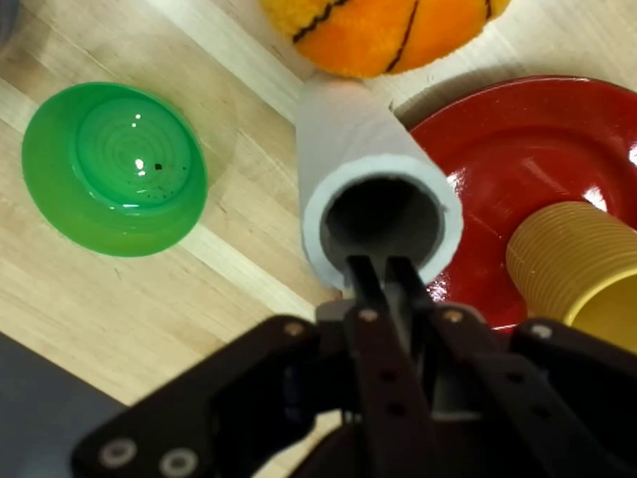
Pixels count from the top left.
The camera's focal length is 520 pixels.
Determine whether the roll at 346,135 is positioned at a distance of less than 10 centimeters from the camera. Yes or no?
no

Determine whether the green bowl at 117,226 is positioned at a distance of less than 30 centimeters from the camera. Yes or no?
no

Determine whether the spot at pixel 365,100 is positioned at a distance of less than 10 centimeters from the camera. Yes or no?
no

